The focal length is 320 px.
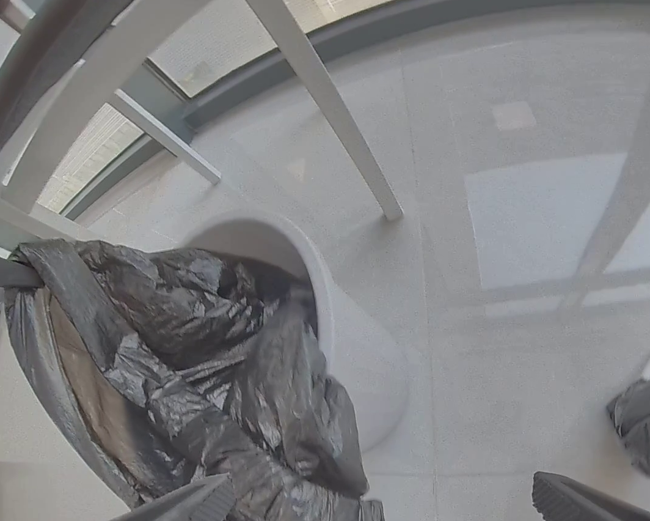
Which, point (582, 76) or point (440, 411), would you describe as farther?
point (582, 76)

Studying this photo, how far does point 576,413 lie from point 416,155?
0.441 meters

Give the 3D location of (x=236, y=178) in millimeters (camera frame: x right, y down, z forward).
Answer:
(-206, -191, 736)

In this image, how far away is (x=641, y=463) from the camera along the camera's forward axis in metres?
0.137

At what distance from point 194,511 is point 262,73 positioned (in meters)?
0.953

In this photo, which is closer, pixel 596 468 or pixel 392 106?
pixel 596 468

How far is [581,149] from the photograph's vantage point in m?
0.365

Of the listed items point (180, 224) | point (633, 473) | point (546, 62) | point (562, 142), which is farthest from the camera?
point (180, 224)

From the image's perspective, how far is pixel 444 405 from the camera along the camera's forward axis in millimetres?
323

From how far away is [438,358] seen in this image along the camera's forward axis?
0.351 meters

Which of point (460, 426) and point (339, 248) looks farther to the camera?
point (339, 248)

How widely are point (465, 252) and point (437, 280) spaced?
0.054m

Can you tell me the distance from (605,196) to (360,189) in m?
0.370

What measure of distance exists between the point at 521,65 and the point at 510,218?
0.352 metres

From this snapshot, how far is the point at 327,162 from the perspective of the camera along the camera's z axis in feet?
1.965

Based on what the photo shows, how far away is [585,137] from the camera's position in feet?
1.208

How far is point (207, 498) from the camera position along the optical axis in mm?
73

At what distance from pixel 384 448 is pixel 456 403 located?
0.107 m

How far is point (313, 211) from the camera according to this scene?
560 millimetres

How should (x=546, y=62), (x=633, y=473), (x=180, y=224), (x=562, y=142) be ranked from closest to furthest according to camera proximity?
(x=633, y=473), (x=562, y=142), (x=546, y=62), (x=180, y=224)

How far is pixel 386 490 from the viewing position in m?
0.309

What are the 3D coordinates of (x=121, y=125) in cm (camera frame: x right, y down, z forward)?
(-74.2, -50.8, 105.6)

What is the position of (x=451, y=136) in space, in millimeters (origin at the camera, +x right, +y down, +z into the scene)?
(199, -212, 488)
